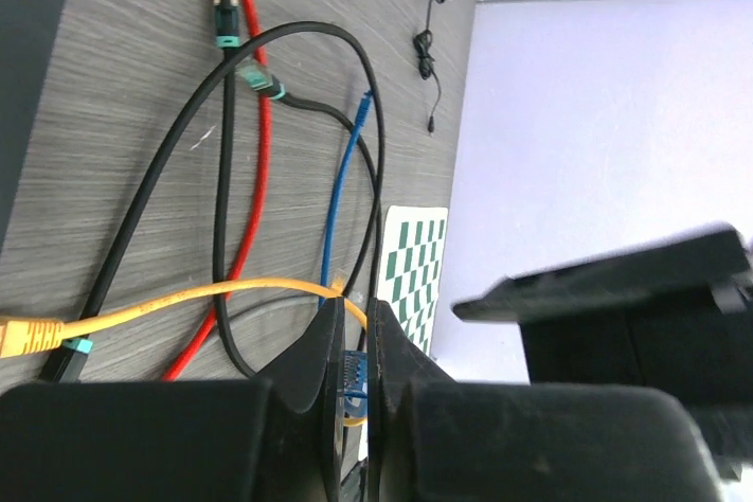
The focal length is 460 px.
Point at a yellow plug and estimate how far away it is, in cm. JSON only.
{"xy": [12, 335], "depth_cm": 15.9}
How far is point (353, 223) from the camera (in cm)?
46.5
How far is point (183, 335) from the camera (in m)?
0.263
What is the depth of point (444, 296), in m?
0.937
